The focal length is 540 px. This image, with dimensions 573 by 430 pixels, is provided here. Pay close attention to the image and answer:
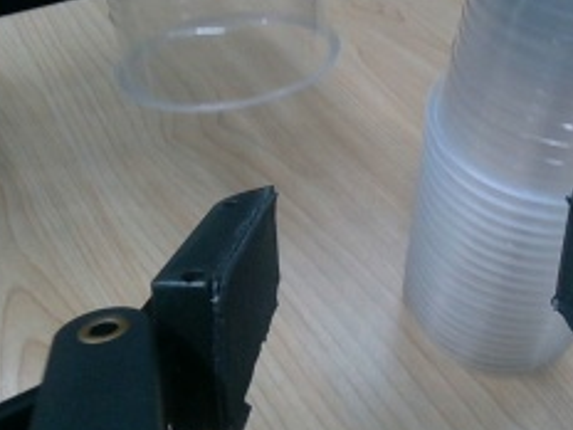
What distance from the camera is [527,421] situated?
0.18 metres

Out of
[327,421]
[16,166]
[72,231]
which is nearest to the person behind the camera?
[327,421]

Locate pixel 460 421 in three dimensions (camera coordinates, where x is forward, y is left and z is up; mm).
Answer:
(179, -60, -71)

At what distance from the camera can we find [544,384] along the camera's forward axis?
0.603 feet

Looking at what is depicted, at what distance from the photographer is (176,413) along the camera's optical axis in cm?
7.7

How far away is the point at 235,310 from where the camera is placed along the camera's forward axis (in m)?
0.08

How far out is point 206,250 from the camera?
0.08 m

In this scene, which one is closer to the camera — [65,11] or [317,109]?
[317,109]

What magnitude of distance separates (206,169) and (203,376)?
0.21m

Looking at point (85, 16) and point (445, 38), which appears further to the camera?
point (85, 16)

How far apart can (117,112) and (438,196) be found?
0.22 metres

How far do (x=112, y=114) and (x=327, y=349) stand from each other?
7.51 inches

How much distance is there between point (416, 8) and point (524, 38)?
0.994ft

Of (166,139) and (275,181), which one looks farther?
(166,139)

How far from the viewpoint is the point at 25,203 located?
27.1cm

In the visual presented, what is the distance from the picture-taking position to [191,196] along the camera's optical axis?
0.873ft

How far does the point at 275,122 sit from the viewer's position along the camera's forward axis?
302 mm

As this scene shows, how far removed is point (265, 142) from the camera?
0.954ft

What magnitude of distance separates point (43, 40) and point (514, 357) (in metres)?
0.35

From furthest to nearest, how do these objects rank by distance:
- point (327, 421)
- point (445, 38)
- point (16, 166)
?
point (445, 38) > point (16, 166) > point (327, 421)

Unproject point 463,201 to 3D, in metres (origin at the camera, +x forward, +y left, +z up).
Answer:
(0.142, -0.048, 0.004)

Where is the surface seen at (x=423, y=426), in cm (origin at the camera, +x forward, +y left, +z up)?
(17.9, -4.7, -7.2)

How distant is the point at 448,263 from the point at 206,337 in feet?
0.35
